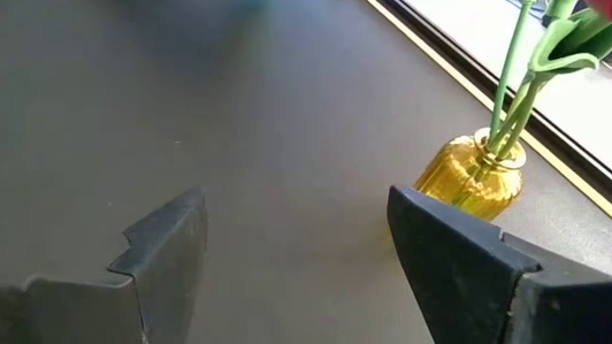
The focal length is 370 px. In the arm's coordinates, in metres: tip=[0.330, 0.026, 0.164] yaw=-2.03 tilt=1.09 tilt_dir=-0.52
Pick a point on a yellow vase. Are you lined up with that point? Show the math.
Yellow vase: pixel (469, 177)
Going straight down, the gripper lands: below the image
Error right in the image ≈ 0.141 m
Error up in the image ≈ 0.096 m
Image right, in the arm's axes = (cos(yaw), sin(yaw)) = (cos(-2.03), sin(-2.03)) = (-0.443, -0.896)
Image up, in the arm's axes = (-sin(yaw), cos(yaw)) = (0.896, -0.443)
Move = error right * image right + error up * image up = 0.141 * (-0.443, -0.896) + 0.096 * (0.896, -0.443) = (0.024, -0.169) m
New position = tip + move = (0.330, 0.026) + (0.024, -0.169) = (0.354, -0.143) m
Distance to move = sqrt(0.024^2 + (-0.169)^2) = 0.171 m
Lined up (within 0.02 m)? 0.171 >= 0.02, so no
